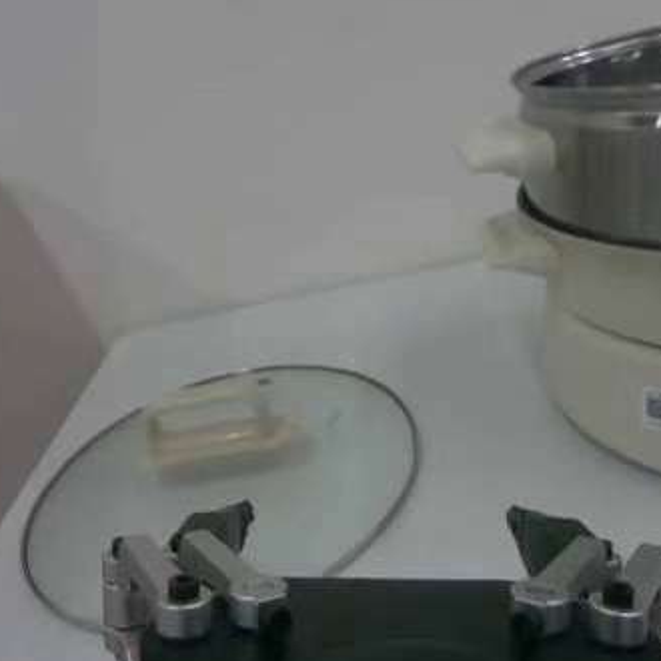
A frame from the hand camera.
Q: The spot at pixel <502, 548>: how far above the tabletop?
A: about 0.0 inches
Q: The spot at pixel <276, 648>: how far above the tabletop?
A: about 7.4 inches
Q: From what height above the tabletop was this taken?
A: about 11.1 inches
